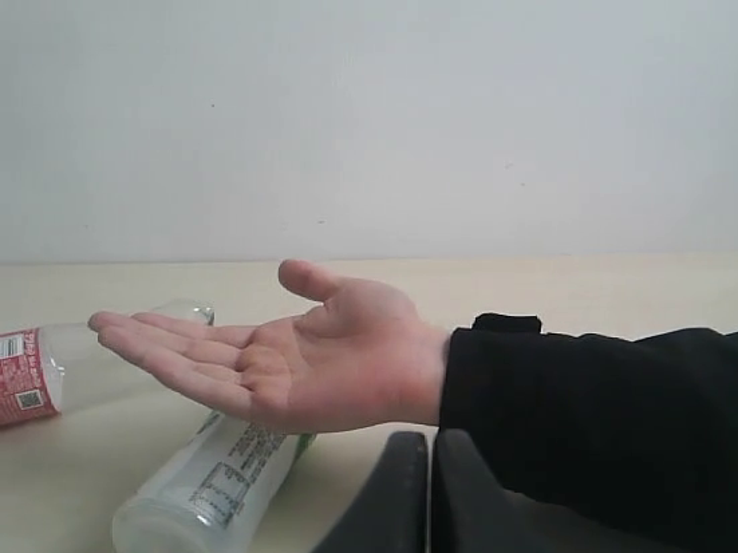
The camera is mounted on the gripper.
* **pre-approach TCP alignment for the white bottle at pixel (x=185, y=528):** 11.0 cm left and 13.1 cm down
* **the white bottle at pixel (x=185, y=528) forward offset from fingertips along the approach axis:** 14.7 cm
